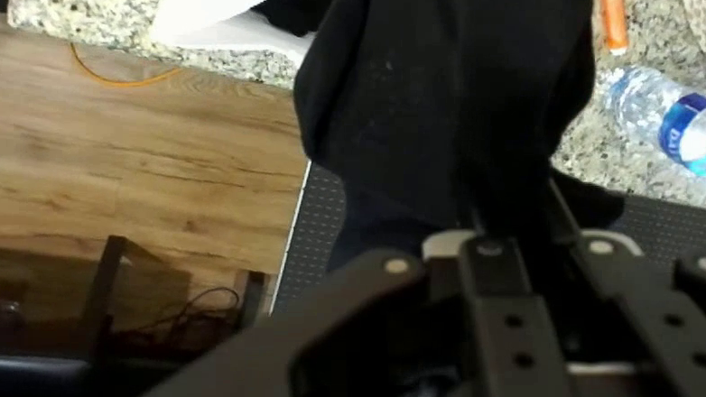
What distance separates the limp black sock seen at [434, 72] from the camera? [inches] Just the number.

5.8

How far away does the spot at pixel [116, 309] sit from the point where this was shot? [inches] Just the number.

71.3

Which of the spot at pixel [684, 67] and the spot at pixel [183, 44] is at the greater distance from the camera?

spot at pixel [684, 67]

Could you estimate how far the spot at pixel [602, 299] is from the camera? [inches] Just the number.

4.5

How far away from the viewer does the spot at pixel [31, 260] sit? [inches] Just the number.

67.4

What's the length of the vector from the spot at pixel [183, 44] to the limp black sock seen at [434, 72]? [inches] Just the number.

9.7

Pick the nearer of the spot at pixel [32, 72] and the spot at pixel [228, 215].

spot at pixel [32, 72]

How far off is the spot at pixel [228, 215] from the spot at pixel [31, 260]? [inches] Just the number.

19.4

